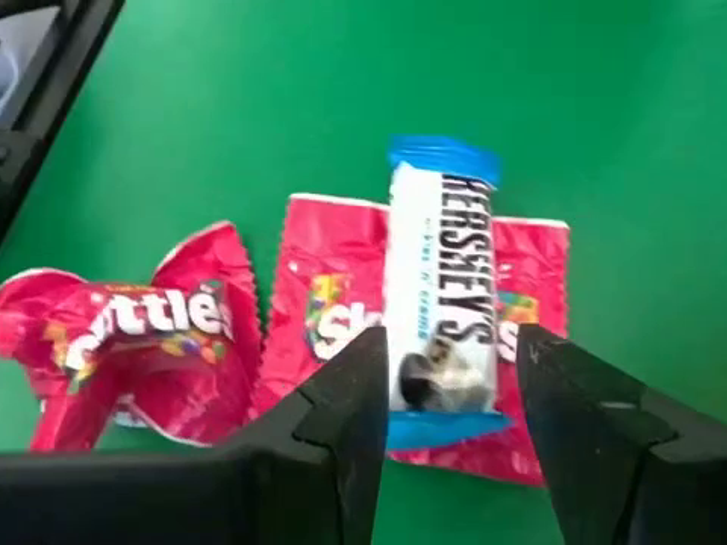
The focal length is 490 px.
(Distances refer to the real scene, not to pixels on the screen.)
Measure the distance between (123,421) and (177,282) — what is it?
4.0 centimetres

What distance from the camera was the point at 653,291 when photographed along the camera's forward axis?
0.136 metres

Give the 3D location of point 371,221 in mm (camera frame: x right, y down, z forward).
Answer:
(3, -15, 144)

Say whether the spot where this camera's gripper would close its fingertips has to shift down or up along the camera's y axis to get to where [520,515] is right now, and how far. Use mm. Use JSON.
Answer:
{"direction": "down", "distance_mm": 45}

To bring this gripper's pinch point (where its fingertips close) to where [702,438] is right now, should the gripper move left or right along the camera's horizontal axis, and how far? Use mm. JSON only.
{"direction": "right", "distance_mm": 24}

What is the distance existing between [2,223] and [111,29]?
0.266 ft

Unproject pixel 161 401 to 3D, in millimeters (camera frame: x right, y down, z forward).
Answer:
(-52, 34, 132)

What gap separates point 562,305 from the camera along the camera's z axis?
0.135 m

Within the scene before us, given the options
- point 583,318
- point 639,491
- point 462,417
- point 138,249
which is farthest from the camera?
point 138,249

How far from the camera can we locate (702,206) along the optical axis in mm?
141

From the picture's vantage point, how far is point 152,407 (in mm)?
133

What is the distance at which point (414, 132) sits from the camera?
160mm

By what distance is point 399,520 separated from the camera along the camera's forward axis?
0.128 meters

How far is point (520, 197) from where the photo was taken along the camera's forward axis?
0.149 metres

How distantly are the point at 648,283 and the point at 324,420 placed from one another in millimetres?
115

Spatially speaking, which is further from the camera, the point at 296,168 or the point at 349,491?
the point at 296,168

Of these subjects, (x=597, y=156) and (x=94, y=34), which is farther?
(x=94, y=34)

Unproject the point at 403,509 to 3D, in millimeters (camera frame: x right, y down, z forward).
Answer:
(11, 62, 129)

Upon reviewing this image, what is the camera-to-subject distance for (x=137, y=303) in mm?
124

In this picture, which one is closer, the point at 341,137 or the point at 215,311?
the point at 215,311

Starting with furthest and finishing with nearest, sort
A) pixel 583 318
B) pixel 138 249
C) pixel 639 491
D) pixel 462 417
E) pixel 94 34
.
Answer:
1. pixel 94 34
2. pixel 138 249
3. pixel 583 318
4. pixel 462 417
5. pixel 639 491

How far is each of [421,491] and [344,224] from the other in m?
0.077

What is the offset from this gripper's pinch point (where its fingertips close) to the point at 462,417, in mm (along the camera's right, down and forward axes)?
(3, 15, 3)

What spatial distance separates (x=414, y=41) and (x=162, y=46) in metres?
0.090

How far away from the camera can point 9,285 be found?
0.422 feet

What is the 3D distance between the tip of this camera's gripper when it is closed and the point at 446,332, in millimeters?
10

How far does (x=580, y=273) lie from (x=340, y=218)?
0.239ft
